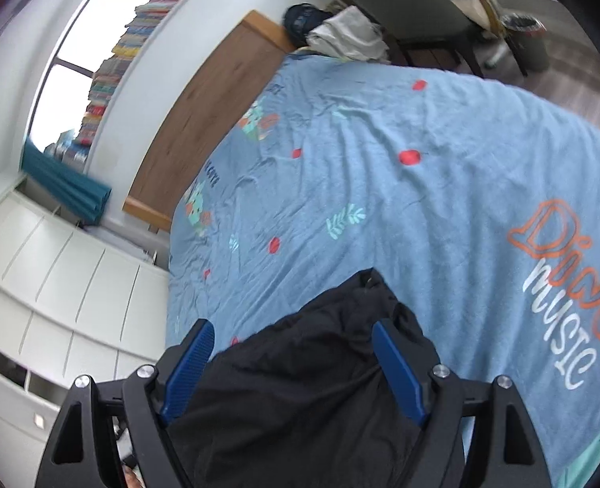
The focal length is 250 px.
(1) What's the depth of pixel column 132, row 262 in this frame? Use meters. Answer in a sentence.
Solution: Relative to the camera, pixel column 132, row 262 sits at a depth of 1.467 m.
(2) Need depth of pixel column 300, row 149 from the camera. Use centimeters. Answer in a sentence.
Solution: The camera sees pixel column 300, row 149 at a depth of 70.7 cm.
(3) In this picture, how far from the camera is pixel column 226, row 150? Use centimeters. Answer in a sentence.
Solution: From the lens, pixel column 226, row 150 is about 117.6 cm away.
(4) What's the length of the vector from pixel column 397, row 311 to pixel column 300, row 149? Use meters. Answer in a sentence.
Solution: Pixel column 397, row 311 and pixel column 300, row 149 sit about 0.583 m from each other.
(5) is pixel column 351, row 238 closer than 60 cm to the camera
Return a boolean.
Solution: true
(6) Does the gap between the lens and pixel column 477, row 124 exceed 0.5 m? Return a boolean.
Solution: false
